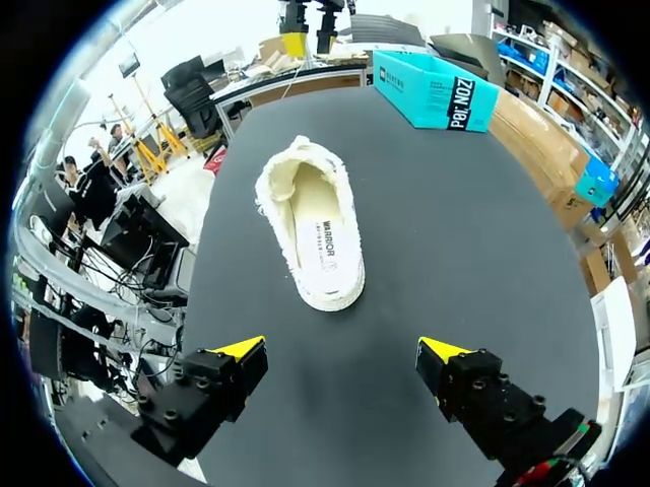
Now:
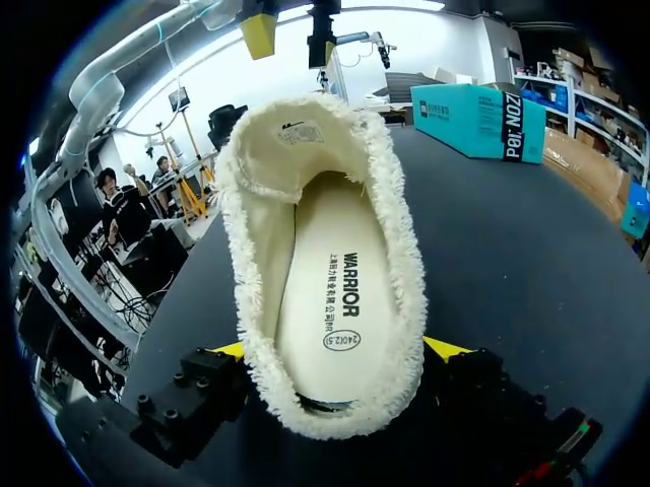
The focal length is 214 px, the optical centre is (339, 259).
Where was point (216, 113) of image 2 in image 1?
[171, 72]
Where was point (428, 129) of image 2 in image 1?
[384, 91]
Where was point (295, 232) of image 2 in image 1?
[292, 211]
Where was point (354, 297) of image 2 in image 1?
[331, 246]
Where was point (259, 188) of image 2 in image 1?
[279, 197]
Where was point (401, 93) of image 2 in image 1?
[365, 34]
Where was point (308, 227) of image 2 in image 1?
[301, 207]
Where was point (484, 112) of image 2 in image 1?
[434, 93]
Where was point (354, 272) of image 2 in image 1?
[330, 232]
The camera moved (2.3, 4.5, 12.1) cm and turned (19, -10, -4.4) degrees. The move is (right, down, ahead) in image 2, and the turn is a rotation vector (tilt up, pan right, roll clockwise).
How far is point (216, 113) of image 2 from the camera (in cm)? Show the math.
Match in image 1: (171, 72)
Lens distortion: too large to triangulate
Estimated depth ~ 125.8 cm
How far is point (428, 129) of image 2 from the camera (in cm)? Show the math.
Match in image 1: (384, 91)
Lens distortion: too large to triangulate
Estimated depth ~ 45.5 cm
